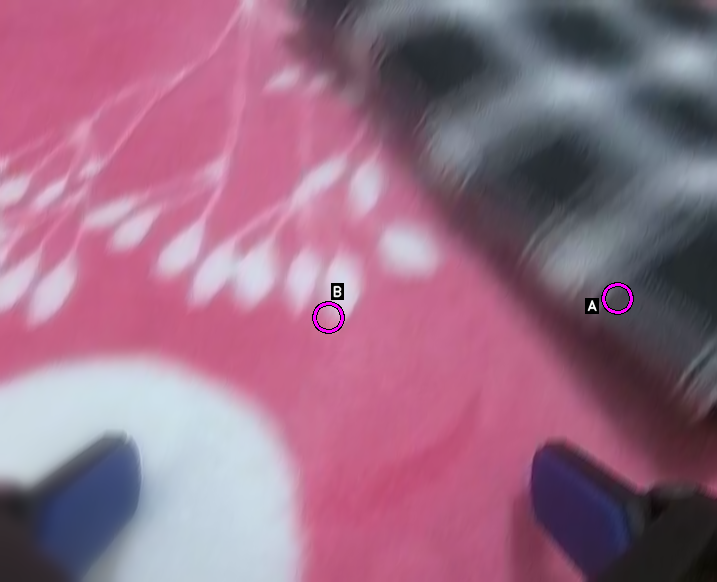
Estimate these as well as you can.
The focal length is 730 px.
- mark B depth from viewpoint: 19.5 cm.
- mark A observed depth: 18.4 cm.
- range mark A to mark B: 7.6 cm.
